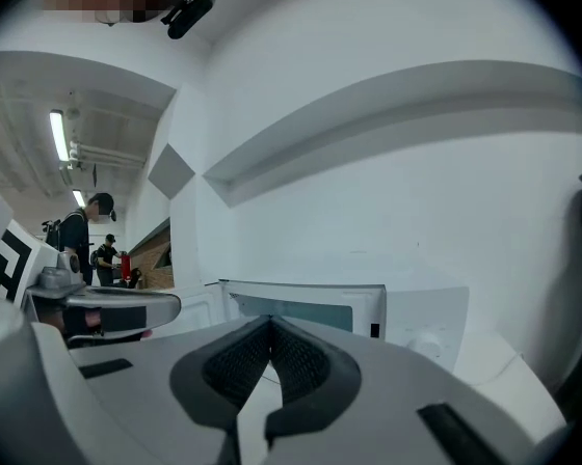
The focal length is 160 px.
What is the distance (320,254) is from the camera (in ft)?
1.759

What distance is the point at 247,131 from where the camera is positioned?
1.684ft

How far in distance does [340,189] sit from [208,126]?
753 millimetres

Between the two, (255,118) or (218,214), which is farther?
(218,214)

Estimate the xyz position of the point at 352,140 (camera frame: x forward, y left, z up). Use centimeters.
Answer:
(48.7, -21.7, 31.5)

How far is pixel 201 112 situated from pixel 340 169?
2.834ft

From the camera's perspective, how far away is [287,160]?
24.29 inches

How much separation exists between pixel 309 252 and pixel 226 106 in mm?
783

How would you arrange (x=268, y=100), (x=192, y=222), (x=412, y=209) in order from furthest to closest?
(x=192, y=222) → (x=268, y=100) → (x=412, y=209)

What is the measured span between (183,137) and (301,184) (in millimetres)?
644

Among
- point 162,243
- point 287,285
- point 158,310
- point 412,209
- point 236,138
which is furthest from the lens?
point 162,243

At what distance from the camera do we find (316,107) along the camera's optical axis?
408 millimetres

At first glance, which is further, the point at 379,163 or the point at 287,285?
the point at 379,163

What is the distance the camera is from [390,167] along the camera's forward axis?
43.0 cm

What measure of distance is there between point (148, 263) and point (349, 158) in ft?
10.173

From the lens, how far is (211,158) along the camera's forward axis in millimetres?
636

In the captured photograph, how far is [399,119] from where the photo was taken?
404mm

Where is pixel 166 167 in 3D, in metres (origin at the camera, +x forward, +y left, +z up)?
(0.663, 0.660, 0.359)

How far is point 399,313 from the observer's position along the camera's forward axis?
14.6 cm

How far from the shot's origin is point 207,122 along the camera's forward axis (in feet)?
2.269

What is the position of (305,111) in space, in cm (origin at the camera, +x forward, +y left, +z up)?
(42.2, -5.0, 37.5)

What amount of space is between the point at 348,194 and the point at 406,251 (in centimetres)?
24.7

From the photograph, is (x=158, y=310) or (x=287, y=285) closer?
(x=158, y=310)
